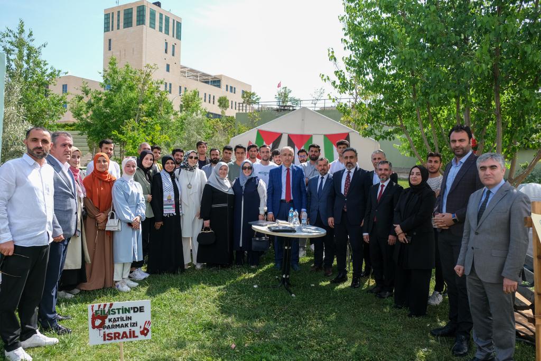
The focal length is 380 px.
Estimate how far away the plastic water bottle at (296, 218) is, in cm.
578.9
